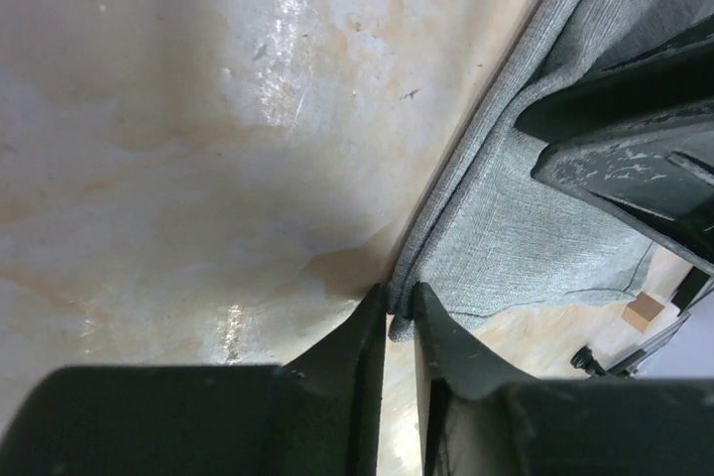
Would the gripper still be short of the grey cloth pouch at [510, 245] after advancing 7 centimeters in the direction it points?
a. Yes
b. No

b

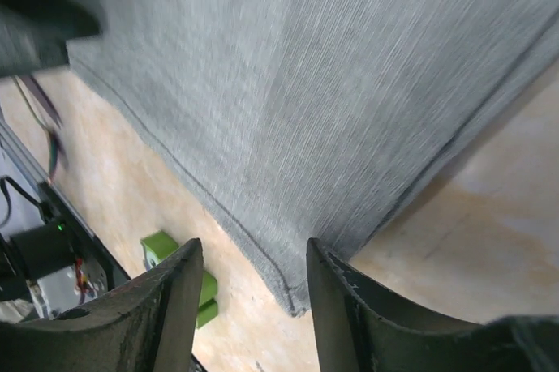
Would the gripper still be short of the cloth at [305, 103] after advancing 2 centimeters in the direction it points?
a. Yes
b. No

a

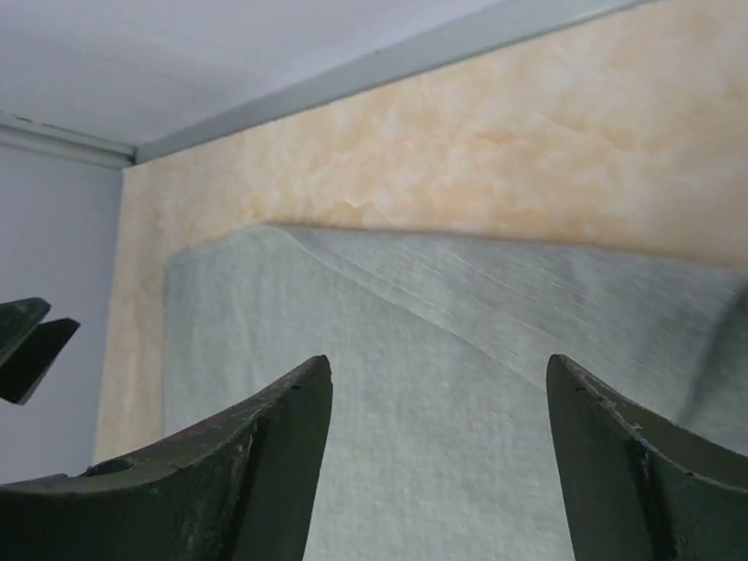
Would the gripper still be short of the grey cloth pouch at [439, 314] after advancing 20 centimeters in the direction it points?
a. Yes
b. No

b

